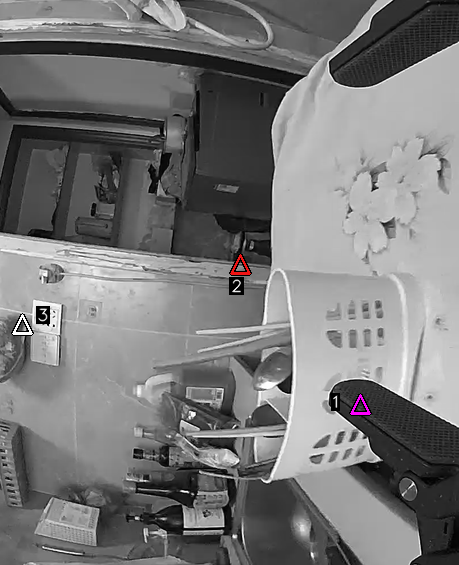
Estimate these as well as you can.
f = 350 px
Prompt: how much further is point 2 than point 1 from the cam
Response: 88 cm

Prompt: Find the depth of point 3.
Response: 81 cm

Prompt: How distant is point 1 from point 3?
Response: 93 cm

